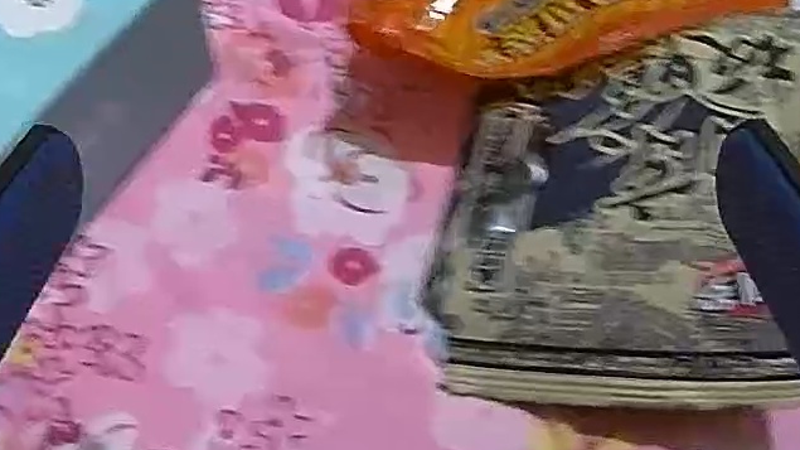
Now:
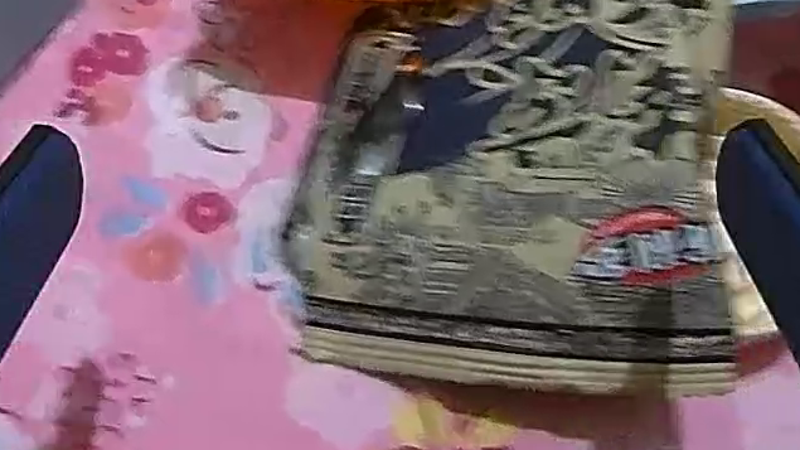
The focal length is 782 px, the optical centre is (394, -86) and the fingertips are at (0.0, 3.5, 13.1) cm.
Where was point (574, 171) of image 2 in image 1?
[687, 222]
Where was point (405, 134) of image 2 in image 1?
[535, 194]
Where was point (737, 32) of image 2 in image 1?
out of view
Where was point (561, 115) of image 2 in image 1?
[673, 174]
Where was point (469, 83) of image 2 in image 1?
[591, 149]
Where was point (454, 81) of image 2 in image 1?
[577, 147]
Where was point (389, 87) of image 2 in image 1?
[522, 153]
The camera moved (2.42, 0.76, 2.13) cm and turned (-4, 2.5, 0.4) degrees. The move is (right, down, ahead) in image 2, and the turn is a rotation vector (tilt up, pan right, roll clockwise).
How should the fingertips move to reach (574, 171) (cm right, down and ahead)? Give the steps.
Same point in image 1: (687, 222)
Lens distortion: too large to triangulate
Depth by eye ~ 14.3 cm
Right of the camera ~ 3.5 cm
Down from the camera ~ 5.0 cm
Offset = (right, down, depth) - fingertips = (3.5, 5.0, 14.3) - (0.0, 3.5, 13.1) = (3.5, 1.5, 1.2) cm
Between the fingers? maybe
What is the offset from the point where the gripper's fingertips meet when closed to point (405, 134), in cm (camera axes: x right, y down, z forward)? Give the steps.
Same point in image 1: (535, 194)
Lens distortion: too large to triangulate
Depth by eye ~ 16.2 cm
Right of the camera = (x - centre x) * depth / focal length = (405 - 394) * 16.2 / 782 = 0.2 cm
Down from the camera = (y - centre y) * depth / focal length = (134 - (-86)) * 16.2 / 782 = 4.6 cm
Offset = (right, down, depth) - fingertips = (0.2, 4.6, 16.2) - (0.0, 3.5, 13.1) = (0.2, 1.1, 3.1) cm
Between the fingers? no
